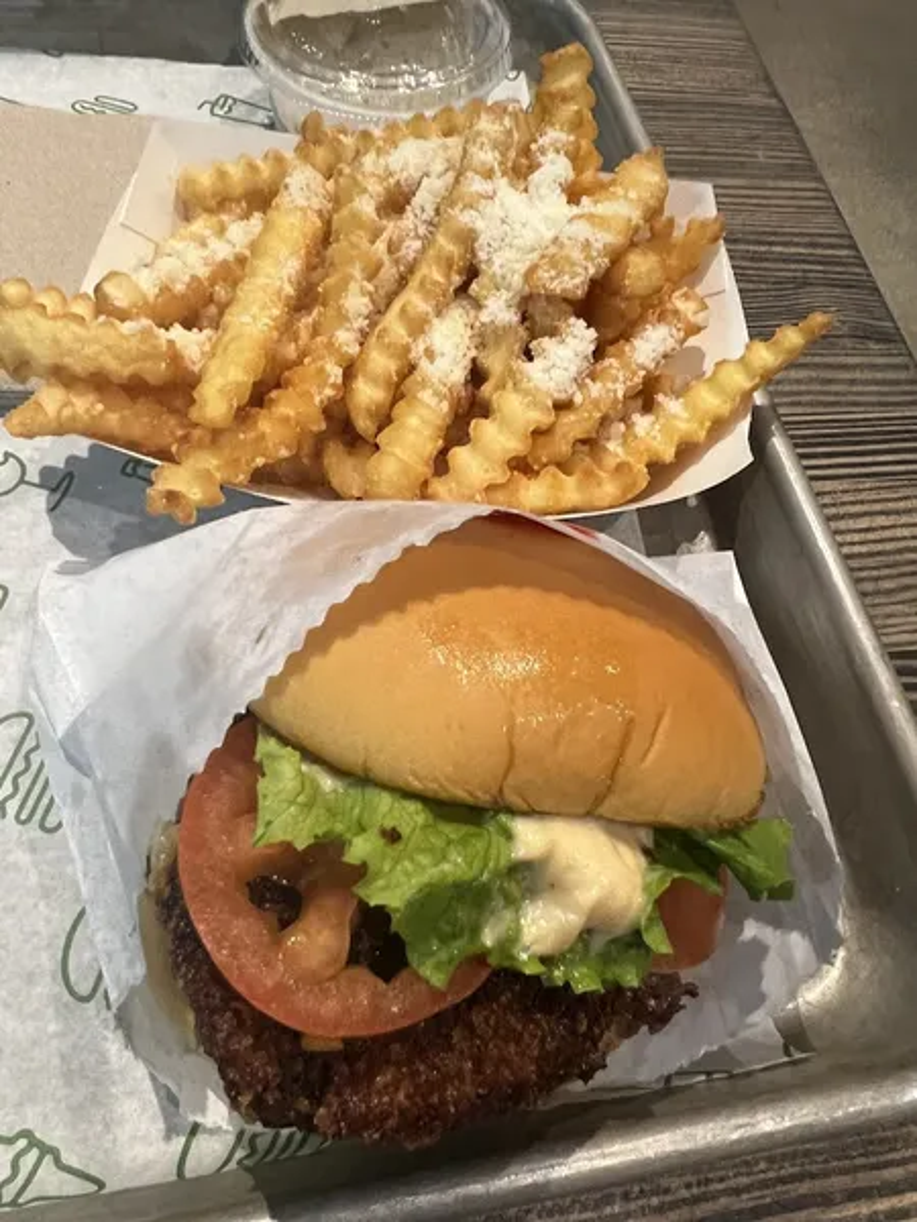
**how long is the top bun at (x=526, y=685)
Reply in plain English.**
It's about 88 mm long.

**Width across the burger wrapper paper, please. Reply in plain English.**
Roughly 174 mm.

**What would you say the width of the burger is? Reply in plain English.**
101 mm, roughly.

**Tell me how long the greasy fry at (x=302, y=379) is, end to end. Reply in plain English.**
81 mm.

**how wide the greasy fry at (x=302, y=379) is? Reply in plain English.**
Around 12 mm, I'd say.

